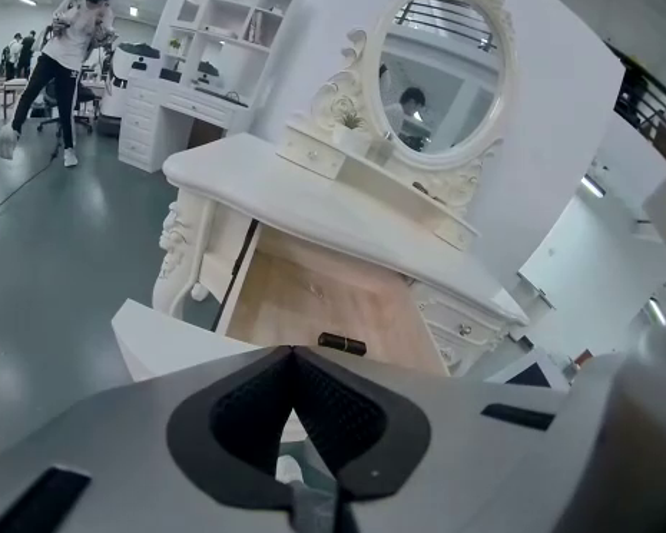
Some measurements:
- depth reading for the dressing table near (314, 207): 0.348 m.
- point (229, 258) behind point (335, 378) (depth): 0.278 m.
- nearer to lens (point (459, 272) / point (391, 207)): Point (459, 272).
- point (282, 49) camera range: 1.254 m.
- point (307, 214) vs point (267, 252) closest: Point (307, 214).
